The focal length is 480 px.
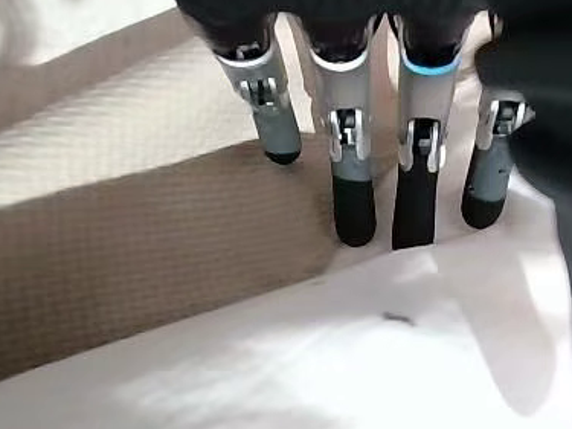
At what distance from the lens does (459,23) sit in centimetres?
12.1

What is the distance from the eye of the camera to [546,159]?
3.37 inches

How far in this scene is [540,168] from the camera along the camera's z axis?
0.09m

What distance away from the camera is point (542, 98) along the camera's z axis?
0.08 metres

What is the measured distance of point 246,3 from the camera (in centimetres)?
11.6

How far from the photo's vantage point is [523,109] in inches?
6.08

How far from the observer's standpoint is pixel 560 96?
0.08m
